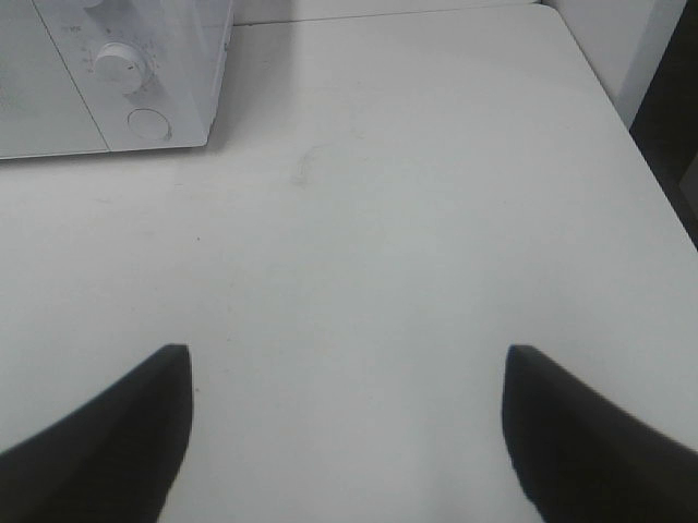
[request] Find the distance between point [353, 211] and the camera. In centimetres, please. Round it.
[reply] ~47 centimetres
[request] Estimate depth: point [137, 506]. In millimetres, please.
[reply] ~91 millimetres
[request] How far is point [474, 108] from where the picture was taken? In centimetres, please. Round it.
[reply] ~56 centimetres
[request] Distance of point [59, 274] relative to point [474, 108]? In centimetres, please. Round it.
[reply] ~42 centimetres
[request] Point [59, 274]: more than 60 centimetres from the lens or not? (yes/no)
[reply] no
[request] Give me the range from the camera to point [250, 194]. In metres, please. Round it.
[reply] ~0.50 metres
